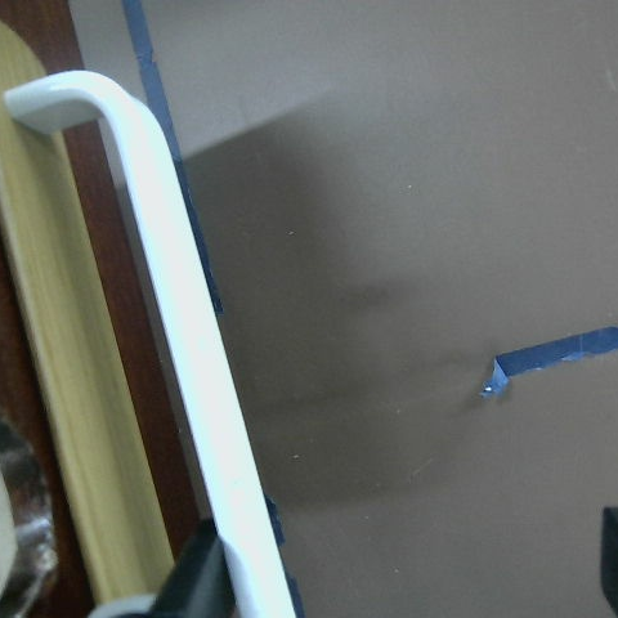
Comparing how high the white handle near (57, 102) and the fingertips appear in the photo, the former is higher.
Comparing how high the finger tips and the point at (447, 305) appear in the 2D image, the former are lower.
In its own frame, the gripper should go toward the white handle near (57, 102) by 3.6 inches to the left and 4.4 inches up.
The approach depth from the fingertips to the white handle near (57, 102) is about 0.2 inches.
